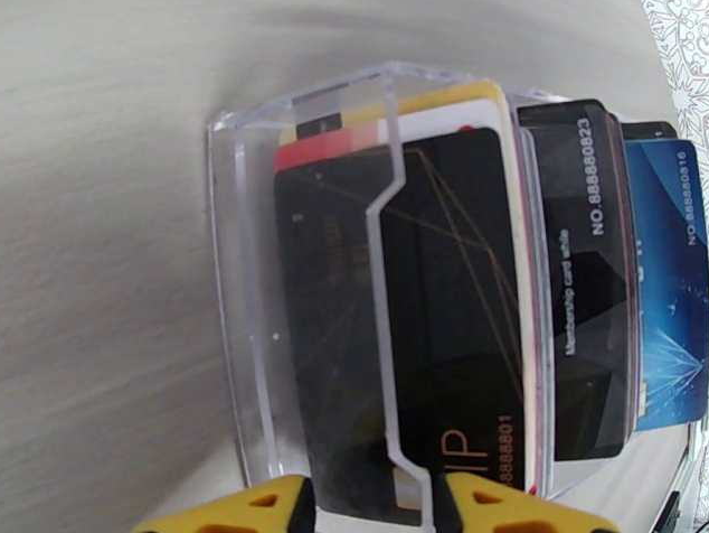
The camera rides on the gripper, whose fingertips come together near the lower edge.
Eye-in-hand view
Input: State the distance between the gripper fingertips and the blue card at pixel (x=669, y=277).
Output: 10.1 cm
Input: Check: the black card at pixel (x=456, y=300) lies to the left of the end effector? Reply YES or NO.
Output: NO
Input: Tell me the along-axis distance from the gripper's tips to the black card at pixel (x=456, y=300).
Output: 1.7 cm
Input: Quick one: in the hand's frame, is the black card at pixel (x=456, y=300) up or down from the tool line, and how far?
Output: Up by 4.1 cm
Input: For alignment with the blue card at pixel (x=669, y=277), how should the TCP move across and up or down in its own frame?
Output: Right by 8.6 cm; up by 3.3 cm
